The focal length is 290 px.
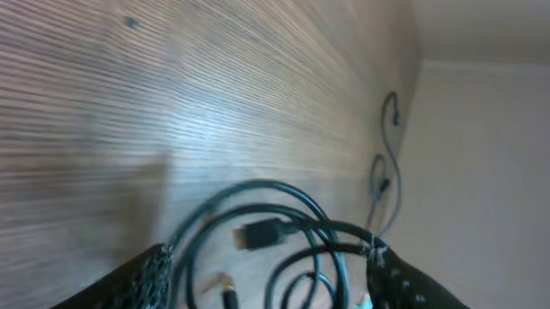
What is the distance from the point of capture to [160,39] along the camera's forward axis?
0.150 m

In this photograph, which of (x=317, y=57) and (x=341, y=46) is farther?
(x=341, y=46)

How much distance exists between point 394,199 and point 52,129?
947mm

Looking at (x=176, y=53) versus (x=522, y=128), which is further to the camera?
(x=522, y=128)

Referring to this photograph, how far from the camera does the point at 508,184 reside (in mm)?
790

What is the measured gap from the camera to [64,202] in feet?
0.416

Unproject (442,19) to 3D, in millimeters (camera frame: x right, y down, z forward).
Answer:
(391, -315, 677)

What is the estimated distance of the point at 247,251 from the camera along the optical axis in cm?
26.6

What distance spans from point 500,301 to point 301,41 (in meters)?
0.919

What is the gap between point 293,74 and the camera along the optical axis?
0.270 metres

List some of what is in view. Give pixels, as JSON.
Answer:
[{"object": "flat plug", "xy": [261, 233]}]

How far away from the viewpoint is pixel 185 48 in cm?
16.4

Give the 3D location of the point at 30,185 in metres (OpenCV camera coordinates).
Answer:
(-0.098, 0.012, 0.115)

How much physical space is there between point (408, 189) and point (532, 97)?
0.406 metres

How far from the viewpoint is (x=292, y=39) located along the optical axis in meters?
0.256

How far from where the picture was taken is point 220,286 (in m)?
0.241

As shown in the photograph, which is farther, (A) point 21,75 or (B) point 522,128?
(B) point 522,128

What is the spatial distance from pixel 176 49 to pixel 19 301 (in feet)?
0.447
